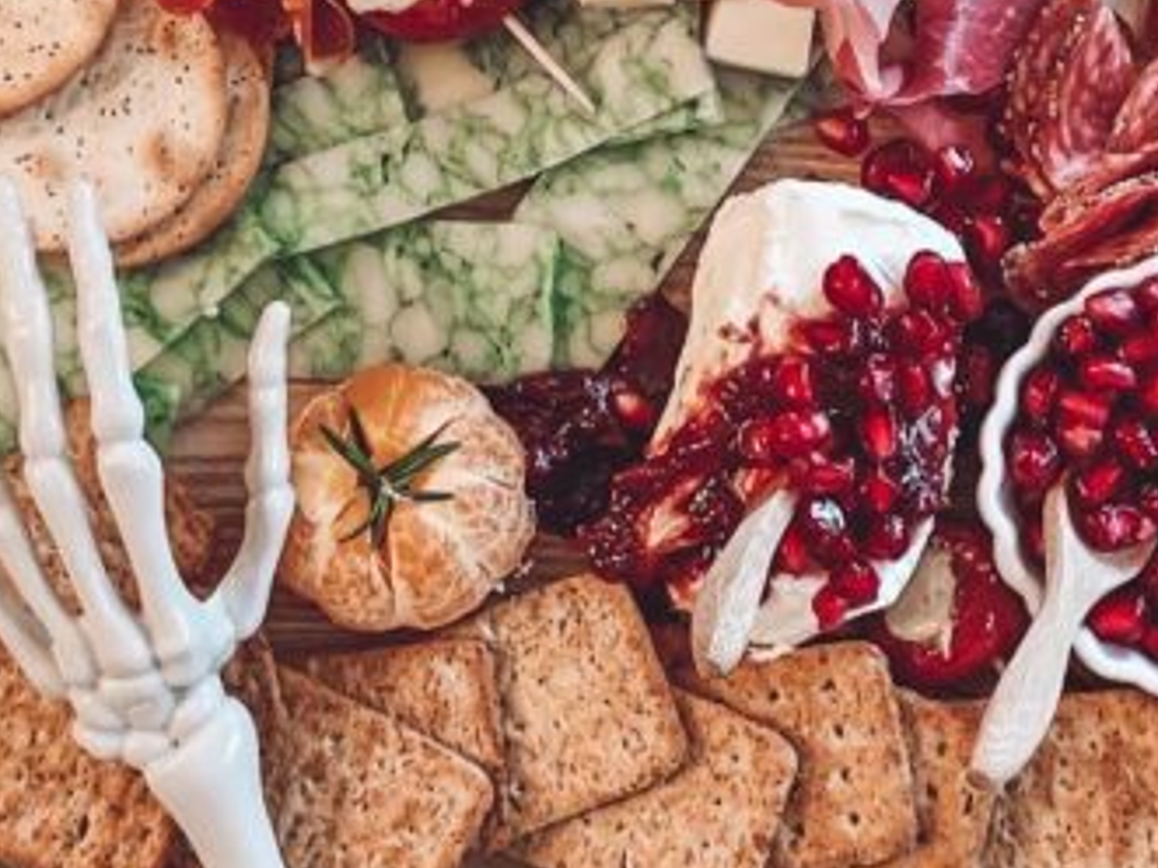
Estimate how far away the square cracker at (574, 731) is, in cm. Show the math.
Endpoints: (526, 589), (525, 855)
Real size: about 4.7 cm
Apparent size = sqrt((526 - 525)^2 + (855 - 589)^2) = 266 px
Focal length: about 3780 px
Depth = focal length * real size / apparent size = 3780 * 4.7 / 266 = 66.8 cm
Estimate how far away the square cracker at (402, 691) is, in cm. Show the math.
Endpoints: (309, 656), (502, 777)
Real size: about 4.1 cm
Apparent size = sqrt((502 - 309)^2 + (777 - 656)^2) = 228 px
Depth = focal length * real size / apparent size = 3780 * 4.1 / 228 = 68.0 cm
